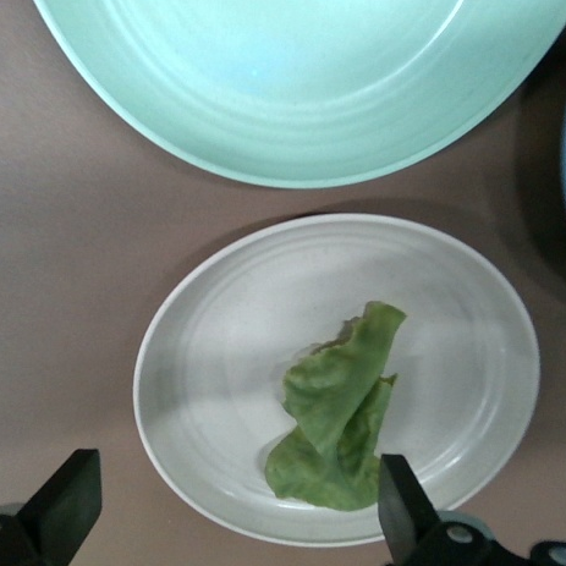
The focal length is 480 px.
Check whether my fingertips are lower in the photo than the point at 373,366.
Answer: yes
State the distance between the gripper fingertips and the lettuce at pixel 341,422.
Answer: 6.3 centimeters
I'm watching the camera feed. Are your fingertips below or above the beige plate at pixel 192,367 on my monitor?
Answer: below
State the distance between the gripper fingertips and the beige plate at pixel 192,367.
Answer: 8.7 centimeters
